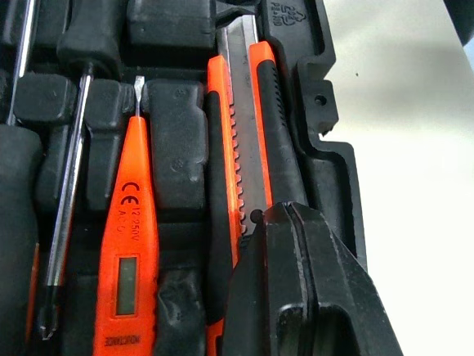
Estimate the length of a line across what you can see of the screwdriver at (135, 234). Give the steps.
True span ≈ 1.6 cm
Opposite edges: (104, 233), (157, 236)
Apparent span = √((157 − 104)² + (236 − 233)²) = 53 px
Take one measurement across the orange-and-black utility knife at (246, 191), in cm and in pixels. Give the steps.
True span ≈ 3.4 cm
Opposite edges: (209, 191), (304, 191)
Apparent span = 304 − 209 = 95 px
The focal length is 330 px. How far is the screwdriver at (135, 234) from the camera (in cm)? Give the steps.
Distance = focal length × true span / apparent span = 330 × 1.6 / 53 = 10.0 cm
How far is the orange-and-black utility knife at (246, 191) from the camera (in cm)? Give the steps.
Distance = focal length × true span / apparent span = 330 × 3.4 / 95 = 11.8 cm
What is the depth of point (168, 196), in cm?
10.8
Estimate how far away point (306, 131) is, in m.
0.122
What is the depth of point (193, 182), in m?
0.111
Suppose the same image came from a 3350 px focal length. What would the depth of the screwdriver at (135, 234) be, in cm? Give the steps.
Distance = focal length × true span / apparent span = 3350 × 1.6 / 53 = 101.1 cm
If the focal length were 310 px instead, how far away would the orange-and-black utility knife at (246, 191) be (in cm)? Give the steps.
Distance = focal length × true span / apparent span = 310 × 3.4 / 95 = 11.1 cm
